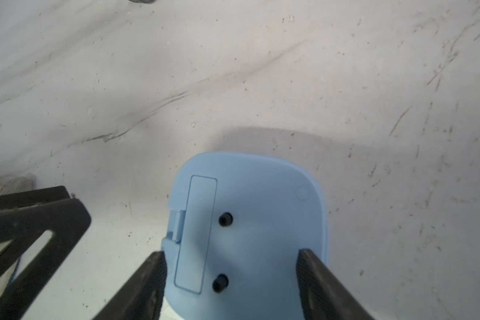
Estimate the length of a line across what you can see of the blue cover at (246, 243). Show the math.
Real size ≈ 9.0 cm
Opposite edges: (164, 237), (327, 250)
Size in pixels = √((327 - 164)² + (250 - 237)²) = 164 px
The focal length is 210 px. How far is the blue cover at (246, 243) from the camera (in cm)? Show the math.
Depth = focal length × real size / size in pixels = 210 × 9.0 / 164 = 11.5 cm
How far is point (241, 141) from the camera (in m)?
0.156
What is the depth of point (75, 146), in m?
0.210
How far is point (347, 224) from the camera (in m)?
0.128
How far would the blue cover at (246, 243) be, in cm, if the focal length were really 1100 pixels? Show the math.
Depth = focal length × real size / size in pixels = 1100 × 9.0 / 164 = 60.4 cm
